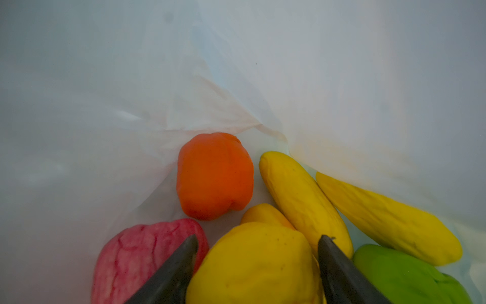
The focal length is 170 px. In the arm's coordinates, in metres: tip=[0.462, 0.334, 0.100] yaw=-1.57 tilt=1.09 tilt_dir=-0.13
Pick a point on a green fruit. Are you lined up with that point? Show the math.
Green fruit: pixel (409, 281)
Where the gripper would land if lowered straight down: (254, 243)
Gap right in the picture ≈ 0.109 m
Gap up in the picture ≈ -0.018 m
Picture right, in the arm's axes = (cos(yaw), sin(yaw)) = (cos(-1.57), sin(-1.57)) = (0.001, -1.000)
Picture up, in the arm's axes = (-sin(yaw), cos(yaw)) = (1.000, 0.001)
Move = gap right × picture right + gap up × picture up = 0.109 × (0.001, -1.000) + (-0.018) × (1.000, 0.001) = (-0.018, -0.109) m
New position = tip + move = (0.462, 0.334) + (-0.018, -0.109) = (0.444, 0.225) m
Length of the move = √((-0.018)² + (-0.109)²) = 0.110 m
Lined up (within 0.02 m)? 0.110 ≥ 0.02, so no
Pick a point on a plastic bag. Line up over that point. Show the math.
Plastic bag: pixel (355, 82)
Where the gripper would land if lowered straight down: (254, 243)
Gap right in the picture ≈ 0.170 m
Gap up in the picture ≈ 0.221 m
Picture right, in the arm's axes = (cos(yaw), sin(yaw)) = (cos(-1.57), sin(-1.57)) = (0.001, -1.000)
Picture up, in the arm's axes = (-sin(yaw), cos(yaw)) = (1.000, 0.001)
Move = gap right × picture right + gap up × picture up = 0.170 × (0.001, -1.000) + 0.221 × (1.000, 0.001) = (0.221, -0.170) m
New position = tip + move = (0.462, 0.334) + (0.221, -0.170) = (0.683, 0.164) m
Length of the move = √(0.221² + (-0.170)²) = 0.279 m
Lined up before the move (within 0.02 m)? 0.279 ≥ 0.02, so no
